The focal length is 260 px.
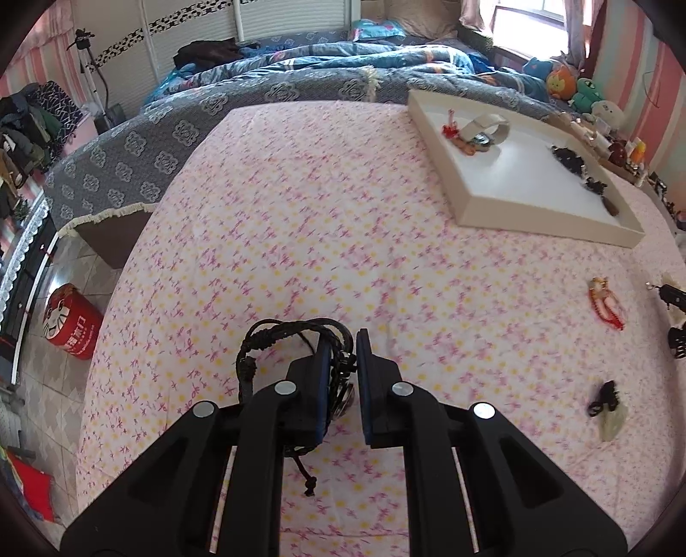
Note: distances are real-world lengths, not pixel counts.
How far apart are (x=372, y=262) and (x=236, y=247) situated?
0.100m

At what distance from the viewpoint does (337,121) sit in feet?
0.966

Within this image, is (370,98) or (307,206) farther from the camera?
(370,98)

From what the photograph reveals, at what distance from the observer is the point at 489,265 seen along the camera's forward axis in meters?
0.179

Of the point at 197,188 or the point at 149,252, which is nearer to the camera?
the point at 149,252

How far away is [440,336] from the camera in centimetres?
15.1

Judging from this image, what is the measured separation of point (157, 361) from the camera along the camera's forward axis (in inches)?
5.39

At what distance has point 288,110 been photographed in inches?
12.58

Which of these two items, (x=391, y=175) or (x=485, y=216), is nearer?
(x=485, y=216)

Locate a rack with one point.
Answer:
[21,124]

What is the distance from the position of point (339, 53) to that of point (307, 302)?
1390mm

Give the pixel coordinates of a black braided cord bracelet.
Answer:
[291,338]

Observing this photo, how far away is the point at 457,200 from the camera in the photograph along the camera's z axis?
194 millimetres

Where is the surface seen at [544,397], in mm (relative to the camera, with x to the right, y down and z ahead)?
(134, 82, 123)

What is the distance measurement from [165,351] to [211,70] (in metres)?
1.611

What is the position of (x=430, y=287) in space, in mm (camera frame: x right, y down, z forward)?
(58, 9, 168)

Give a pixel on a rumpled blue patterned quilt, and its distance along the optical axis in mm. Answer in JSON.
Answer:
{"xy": [343, 56], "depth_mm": 1006}

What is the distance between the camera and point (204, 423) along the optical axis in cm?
5.6

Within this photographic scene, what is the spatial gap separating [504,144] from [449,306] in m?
0.282

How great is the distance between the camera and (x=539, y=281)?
0.563 ft
